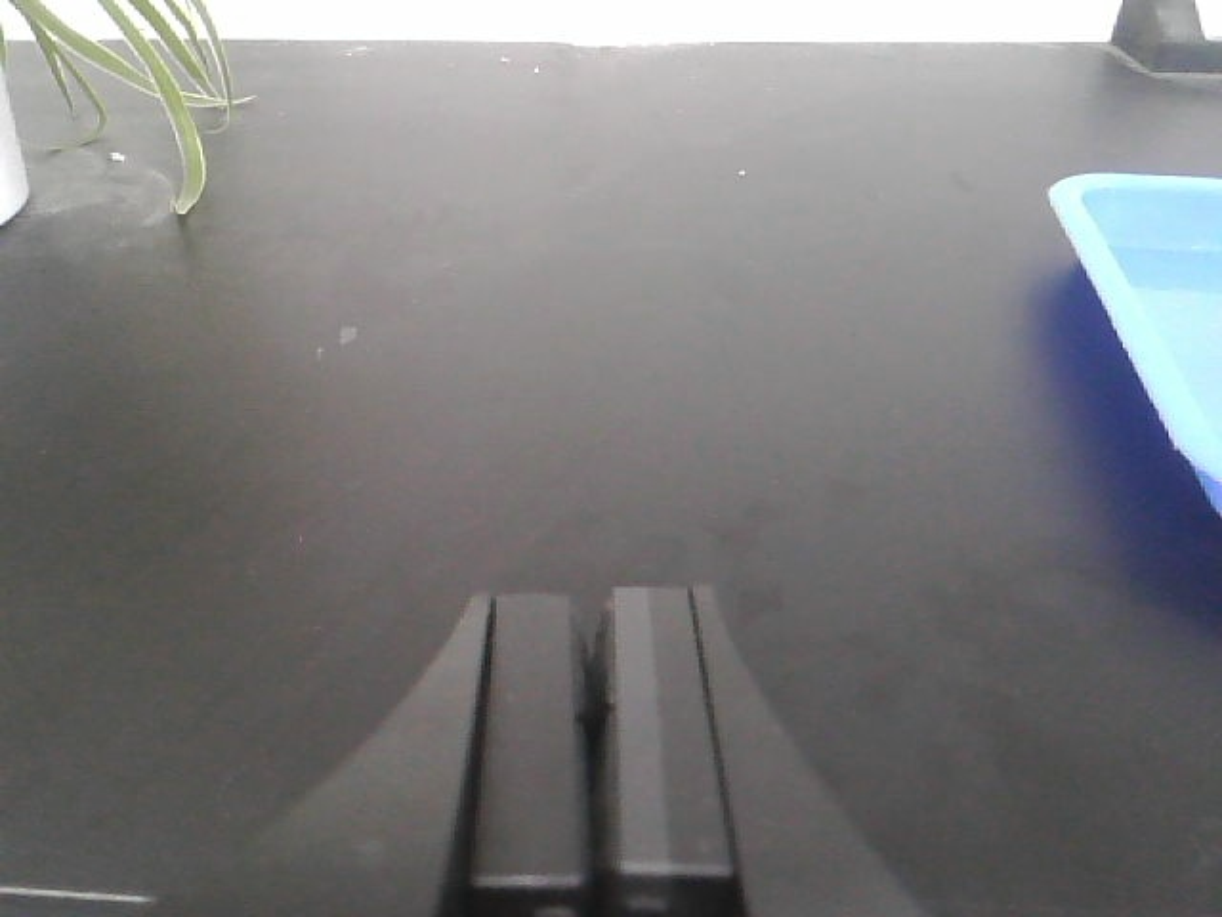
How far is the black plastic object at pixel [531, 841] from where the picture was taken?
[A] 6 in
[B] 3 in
[B]

